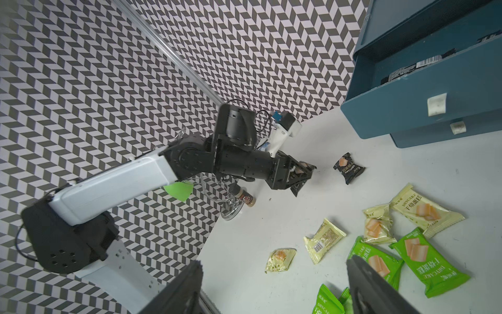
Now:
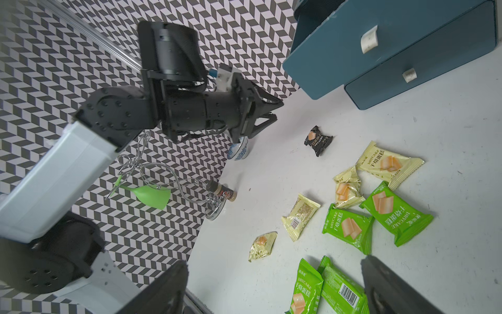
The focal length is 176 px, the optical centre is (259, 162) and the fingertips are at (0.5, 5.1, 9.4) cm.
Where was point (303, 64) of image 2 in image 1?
[360, 110]
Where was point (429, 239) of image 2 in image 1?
[463, 299]
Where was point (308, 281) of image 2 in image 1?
[328, 309]
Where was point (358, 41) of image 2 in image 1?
[424, 104]
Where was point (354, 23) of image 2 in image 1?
[423, 87]
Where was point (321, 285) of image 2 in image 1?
out of view
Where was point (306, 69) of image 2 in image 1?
[362, 114]
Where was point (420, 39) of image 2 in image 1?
[487, 111]
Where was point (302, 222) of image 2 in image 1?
[326, 247]
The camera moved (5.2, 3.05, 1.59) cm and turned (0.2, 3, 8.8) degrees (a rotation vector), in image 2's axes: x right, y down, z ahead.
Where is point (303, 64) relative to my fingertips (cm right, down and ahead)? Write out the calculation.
Same point in image 1: (360, 110)
Lens distortion: small
With the camera's turn undone = (360, 110) rotated by (-0.2, -3, -8.8) degrees = (339, 98)
Shift in x = 339 - 303 = 36 px
Pixels from centre = 339 - 259 = 80 px
Depth = (focal length × move right - pixels from centre × move ahead) / shift = (176 × 5.2 - 80 × 1.59) / 36 = (915.2 - 127.2) / 36 = 788 / 36 = 21.9 cm
Right of the camera ≈ 5.4 cm
Down from the camera ≈ -11.4 cm
From the fingertips = (right, down, depth) - fingertips = (5.4, -11.4, 21.9) - (0.5, 5.1, 9.4) = (4.9, -16.5, 12.5) cm
Would closing now pinch that exact spot? no
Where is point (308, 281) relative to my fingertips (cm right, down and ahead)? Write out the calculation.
Same point in image 1: (328, 309)
Lens distortion: small
With the camera's turn undone = (328, 309) rotated by (-0.2, -3, -8.8) degrees = (339, 295)
Shift in x = 339 - 308 = 31 px
Pixels from centre = 339 - 259 = 80 px
Depth = (focal length × move right - pixels from centre × move ahead) / shift = (176 × 5.2 - 80 × 1.59) / 31 = (915.2 - 127.2) / 31 = 788 / 31 = 25.4 cm
Right of the camera ≈ 7.0 cm
Down from the camera ≈ 16.1 cm
From the fingertips = (right, down, depth) - fingertips = (7.0, 16.1, 25.4) - (0.5, 5.1, 9.4) = (6.5, 11.0, 16.0) cm
Would closing now pinch that exact spot? no
